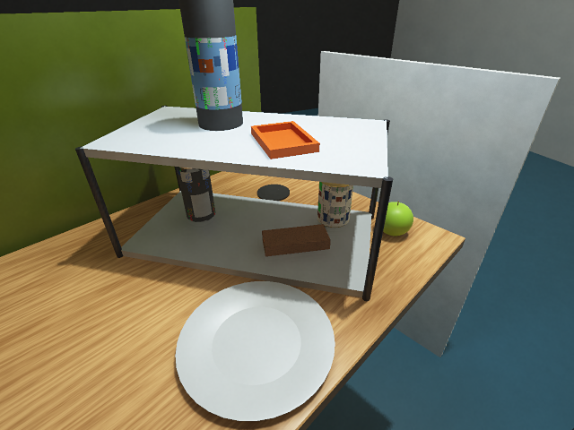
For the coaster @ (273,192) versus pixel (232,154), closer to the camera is pixel (232,154).
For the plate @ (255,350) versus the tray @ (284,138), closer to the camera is the plate.
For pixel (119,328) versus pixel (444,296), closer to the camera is pixel (119,328).
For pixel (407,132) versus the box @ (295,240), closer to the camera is the box @ (295,240).
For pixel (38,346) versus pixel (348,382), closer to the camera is pixel (38,346).
